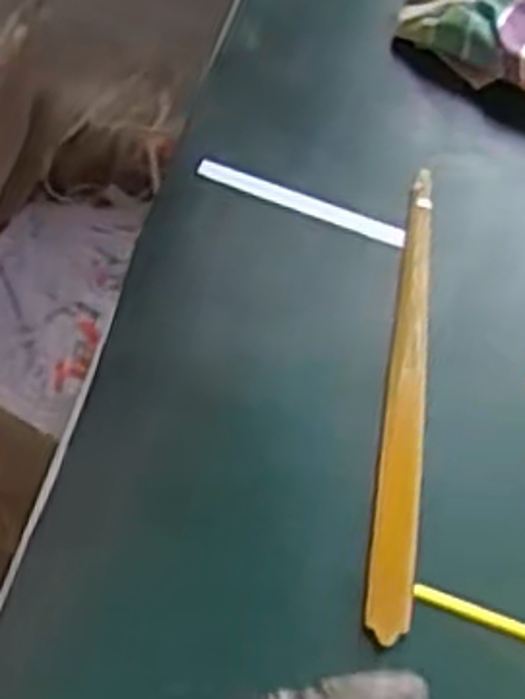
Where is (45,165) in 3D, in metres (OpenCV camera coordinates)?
(-0.209, -0.178, 1.152)

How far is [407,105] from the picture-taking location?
1.909 feet

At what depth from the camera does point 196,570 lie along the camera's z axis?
474mm

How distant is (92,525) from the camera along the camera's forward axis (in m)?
0.48

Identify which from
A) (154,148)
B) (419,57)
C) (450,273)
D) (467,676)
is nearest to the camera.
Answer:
(467,676)

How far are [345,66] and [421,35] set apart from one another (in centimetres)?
4.1

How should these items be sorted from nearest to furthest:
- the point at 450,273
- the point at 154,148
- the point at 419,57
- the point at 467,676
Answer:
the point at 467,676 < the point at 450,273 < the point at 419,57 < the point at 154,148

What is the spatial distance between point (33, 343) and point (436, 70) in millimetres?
612

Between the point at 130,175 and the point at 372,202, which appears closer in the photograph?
the point at 372,202

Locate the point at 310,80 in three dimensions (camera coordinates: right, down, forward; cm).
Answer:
(2.4, -13.3, 58.3)

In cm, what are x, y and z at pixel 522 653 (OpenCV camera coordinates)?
(9.7, 11.3, 45.5)

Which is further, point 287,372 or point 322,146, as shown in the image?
point 322,146

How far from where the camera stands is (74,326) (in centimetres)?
111.1

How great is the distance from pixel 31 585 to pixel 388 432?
0.15m

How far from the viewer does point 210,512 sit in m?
0.48

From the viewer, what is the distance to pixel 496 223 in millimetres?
545

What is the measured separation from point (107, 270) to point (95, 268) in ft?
0.04

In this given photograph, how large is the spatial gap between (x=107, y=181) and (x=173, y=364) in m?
0.69

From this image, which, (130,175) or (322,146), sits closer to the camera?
(322,146)

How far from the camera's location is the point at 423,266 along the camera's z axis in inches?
21.03

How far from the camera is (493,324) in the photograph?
52.7 cm

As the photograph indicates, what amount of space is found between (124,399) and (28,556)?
72 millimetres

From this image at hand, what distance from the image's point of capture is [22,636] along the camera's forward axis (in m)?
0.47
